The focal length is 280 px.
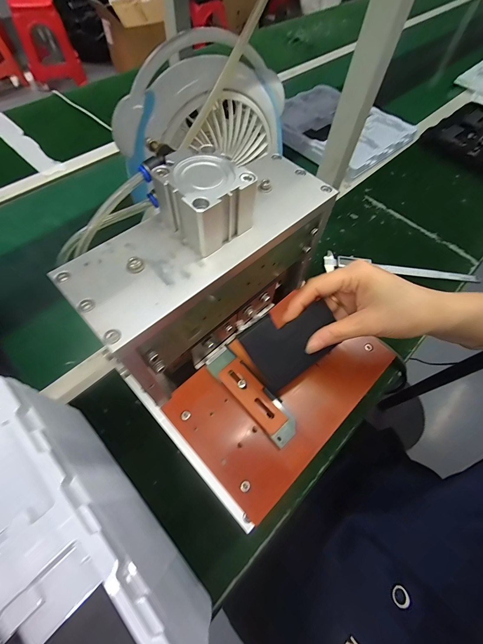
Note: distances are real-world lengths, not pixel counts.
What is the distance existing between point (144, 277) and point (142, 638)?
0.231m

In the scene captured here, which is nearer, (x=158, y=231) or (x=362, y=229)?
(x=158, y=231)

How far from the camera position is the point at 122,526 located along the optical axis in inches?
9.23

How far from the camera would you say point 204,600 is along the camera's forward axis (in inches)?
11.18

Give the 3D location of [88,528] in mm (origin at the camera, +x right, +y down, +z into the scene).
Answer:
(-110, 149, 205)

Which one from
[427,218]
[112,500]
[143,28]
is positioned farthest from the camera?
[143,28]

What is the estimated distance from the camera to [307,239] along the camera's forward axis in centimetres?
29.5

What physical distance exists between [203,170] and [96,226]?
8.5 cm

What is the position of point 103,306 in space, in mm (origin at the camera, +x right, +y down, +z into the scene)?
(-89, -10, 183)

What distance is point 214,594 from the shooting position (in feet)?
0.994

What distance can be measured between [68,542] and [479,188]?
0.942 meters

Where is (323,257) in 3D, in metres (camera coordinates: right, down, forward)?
(0.152, -0.120, 0.528)

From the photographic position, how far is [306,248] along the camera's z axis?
0.295m

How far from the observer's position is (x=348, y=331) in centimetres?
24.5

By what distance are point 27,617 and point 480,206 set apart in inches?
37.60

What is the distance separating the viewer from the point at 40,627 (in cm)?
18.5

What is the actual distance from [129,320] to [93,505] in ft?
0.503

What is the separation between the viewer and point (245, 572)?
311 mm

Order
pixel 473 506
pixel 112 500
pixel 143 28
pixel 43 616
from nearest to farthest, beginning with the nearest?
pixel 43 616 < pixel 473 506 < pixel 112 500 < pixel 143 28

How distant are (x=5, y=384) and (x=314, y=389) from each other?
29.0cm

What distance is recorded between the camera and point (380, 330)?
238 mm

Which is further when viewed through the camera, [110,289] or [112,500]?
[112,500]

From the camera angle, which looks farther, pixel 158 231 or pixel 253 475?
pixel 253 475
